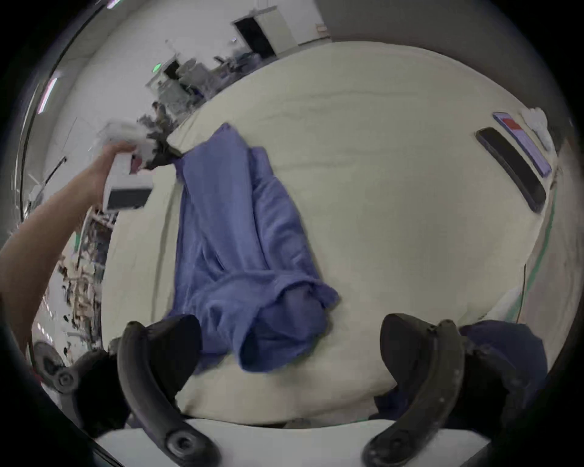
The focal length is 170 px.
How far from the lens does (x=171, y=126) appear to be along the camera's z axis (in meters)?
3.713
